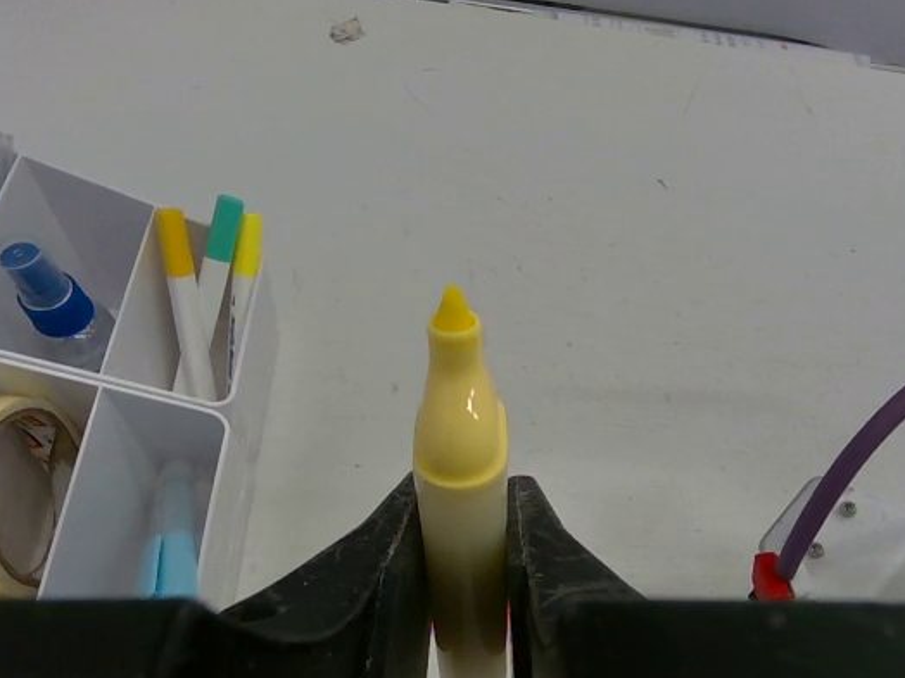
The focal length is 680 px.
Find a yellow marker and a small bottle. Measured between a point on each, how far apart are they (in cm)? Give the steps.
Yellow marker: at (460, 423), depth ≈ 10.3 cm
Small bottle: at (56, 304), depth ≈ 26.2 cm
Gap across the image ≈ 17.3 cm
Depth gap = 26.2 - 10.3 = 15.9 cm
Straight-line distance = √(gap across the image² + depth gap²) = √(17.3² + 15.9²) = 23.5 cm
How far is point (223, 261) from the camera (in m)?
0.325
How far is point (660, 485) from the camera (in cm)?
39.6
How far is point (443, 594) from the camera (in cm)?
12.3
